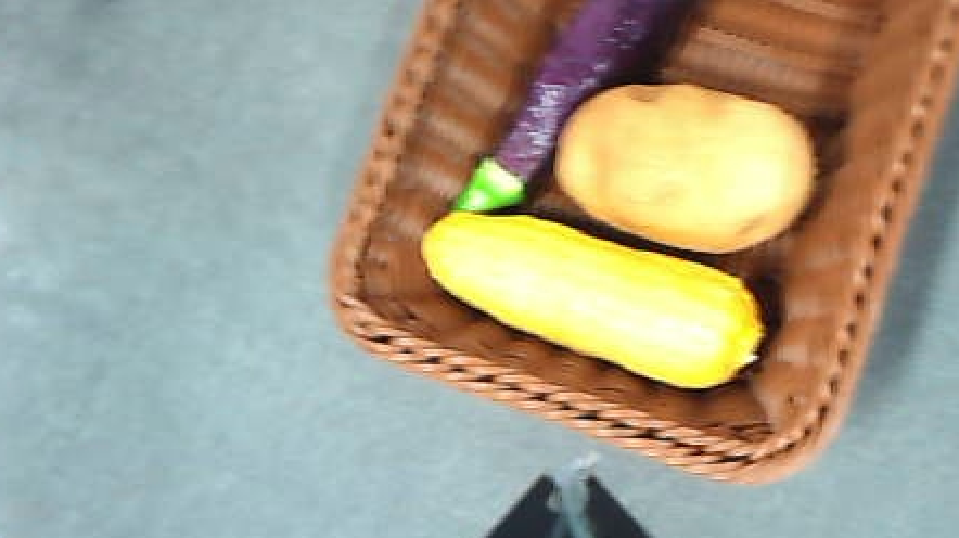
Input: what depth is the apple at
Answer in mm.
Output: not in frame
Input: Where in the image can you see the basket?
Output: (790,3)
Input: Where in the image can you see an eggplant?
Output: (619,18)
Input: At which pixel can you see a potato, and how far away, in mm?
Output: (684,168), 338 millimetres
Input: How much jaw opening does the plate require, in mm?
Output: not found
